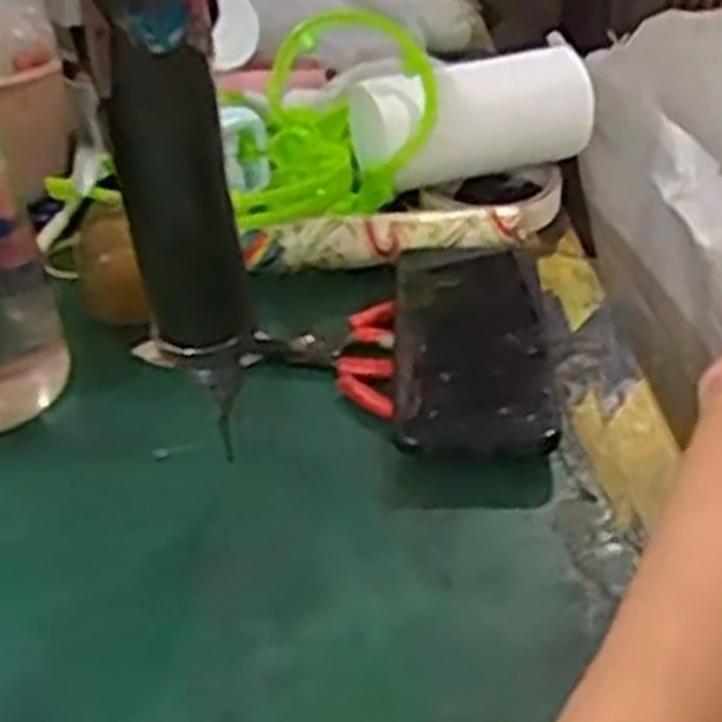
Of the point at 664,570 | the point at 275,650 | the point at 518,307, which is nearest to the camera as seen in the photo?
the point at 664,570

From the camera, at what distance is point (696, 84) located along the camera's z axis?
2.454 ft

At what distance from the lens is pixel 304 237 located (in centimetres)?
62.5

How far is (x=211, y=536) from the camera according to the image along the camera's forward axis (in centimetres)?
48.7

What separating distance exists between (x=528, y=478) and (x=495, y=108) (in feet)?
0.857

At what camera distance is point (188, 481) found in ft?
1.679

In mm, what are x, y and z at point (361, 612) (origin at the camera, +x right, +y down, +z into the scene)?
(0, 101, 452)

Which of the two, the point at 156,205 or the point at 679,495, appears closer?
the point at 679,495

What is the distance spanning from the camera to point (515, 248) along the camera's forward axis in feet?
2.188

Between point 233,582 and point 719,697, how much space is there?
0.771ft

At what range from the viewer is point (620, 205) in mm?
808

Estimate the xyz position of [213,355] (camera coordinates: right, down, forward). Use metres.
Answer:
(-0.058, -0.001, 0.453)

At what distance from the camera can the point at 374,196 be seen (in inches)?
26.01

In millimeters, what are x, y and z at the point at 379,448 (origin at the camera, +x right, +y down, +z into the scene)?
(9, 41, 529)

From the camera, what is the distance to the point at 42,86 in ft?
2.111

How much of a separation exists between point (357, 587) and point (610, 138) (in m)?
0.430

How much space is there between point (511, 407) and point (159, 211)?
18.8cm

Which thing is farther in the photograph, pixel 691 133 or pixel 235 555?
pixel 691 133

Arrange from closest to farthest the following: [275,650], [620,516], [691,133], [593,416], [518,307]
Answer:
[275,650] < [620,516] < [593,416] < [518,307] < [691,133]

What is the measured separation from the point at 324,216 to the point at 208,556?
0.225 m

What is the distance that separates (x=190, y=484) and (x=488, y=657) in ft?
0.521

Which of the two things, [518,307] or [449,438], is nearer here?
[449,438]

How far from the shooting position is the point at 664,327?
827mm
